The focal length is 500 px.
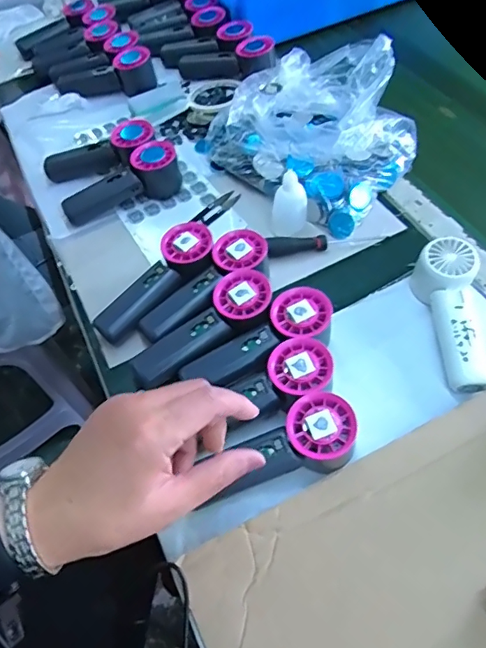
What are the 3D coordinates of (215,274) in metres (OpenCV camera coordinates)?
(-0.029, -0.052, 0.526)

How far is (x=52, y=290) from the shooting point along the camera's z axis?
838 mm

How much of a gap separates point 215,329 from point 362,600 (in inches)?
10.35

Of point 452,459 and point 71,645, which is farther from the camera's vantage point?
point 452,459

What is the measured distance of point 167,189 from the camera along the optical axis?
66.8 cm

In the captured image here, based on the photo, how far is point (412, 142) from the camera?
65.0cm

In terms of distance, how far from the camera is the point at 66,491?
294mm

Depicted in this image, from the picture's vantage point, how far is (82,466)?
0.298 meters

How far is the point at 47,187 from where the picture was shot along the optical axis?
2.257ft

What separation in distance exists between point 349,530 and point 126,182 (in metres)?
0.474

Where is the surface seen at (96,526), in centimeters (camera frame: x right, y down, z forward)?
(-8.6, 11.8, 29.1)

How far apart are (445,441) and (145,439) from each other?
0.283m

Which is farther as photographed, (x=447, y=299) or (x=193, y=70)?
(x=193, y=70)

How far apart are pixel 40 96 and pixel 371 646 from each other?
88.7 centimetres

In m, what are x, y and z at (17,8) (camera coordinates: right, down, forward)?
(-0.439, -0.616, 0.970)

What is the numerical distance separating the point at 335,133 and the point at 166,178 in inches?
9.08

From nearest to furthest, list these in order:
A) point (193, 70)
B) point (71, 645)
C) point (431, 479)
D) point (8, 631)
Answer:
point (8, 631), point (71, 645), point (431, 479), point (193, 70)

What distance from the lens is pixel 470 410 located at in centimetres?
44.9

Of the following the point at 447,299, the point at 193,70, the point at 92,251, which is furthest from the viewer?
the point at 193,70

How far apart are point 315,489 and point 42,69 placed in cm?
84.4

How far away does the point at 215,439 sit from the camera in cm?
34.9

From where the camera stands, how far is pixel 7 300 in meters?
0.792

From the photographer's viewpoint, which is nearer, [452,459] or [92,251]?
[452,459]
